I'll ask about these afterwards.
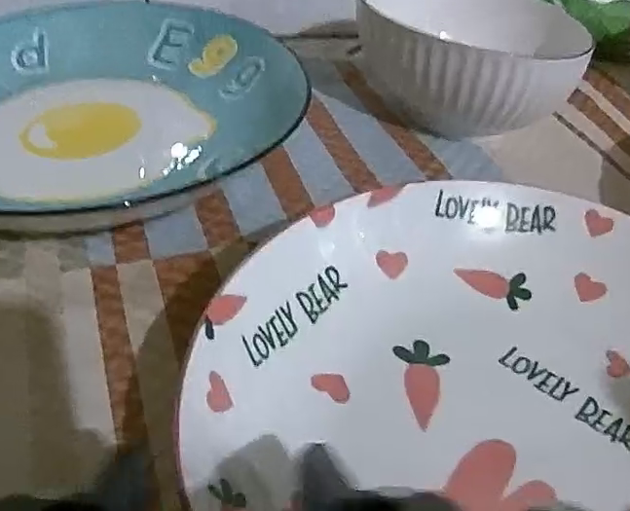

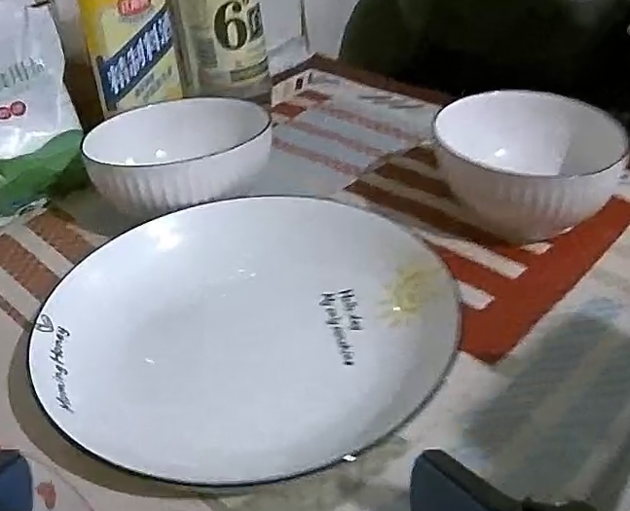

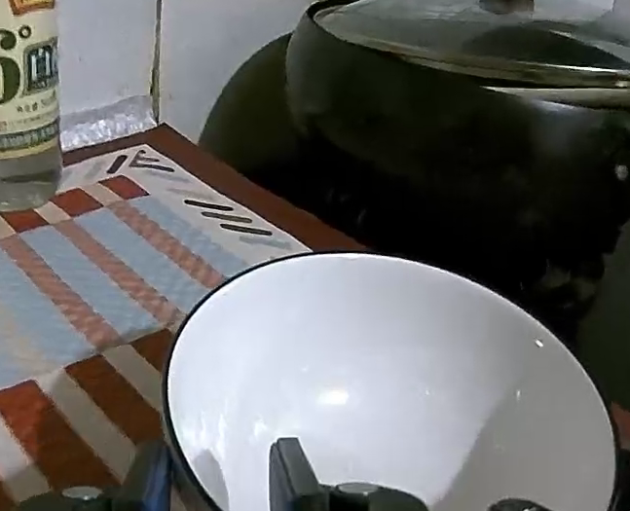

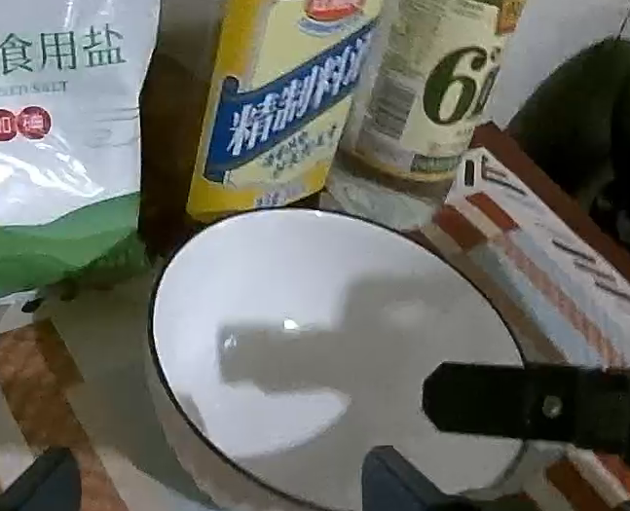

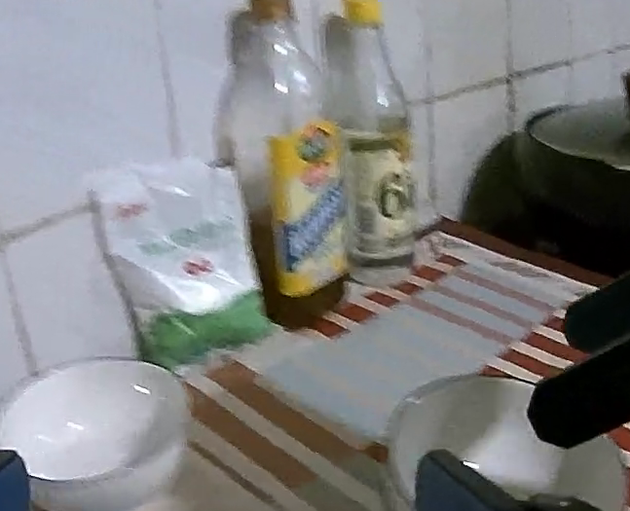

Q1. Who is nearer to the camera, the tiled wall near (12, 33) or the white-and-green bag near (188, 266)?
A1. the tiled wall

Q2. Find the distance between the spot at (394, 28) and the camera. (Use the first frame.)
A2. 302 millimetres

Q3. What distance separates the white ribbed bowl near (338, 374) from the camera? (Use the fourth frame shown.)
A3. 259 millimetres

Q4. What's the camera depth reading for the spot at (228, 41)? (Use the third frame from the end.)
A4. 517 millimetres

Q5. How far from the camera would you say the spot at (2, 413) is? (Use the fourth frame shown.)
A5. 219 millimetres

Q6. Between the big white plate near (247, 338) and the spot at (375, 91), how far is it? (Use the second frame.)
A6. 335 millimetres

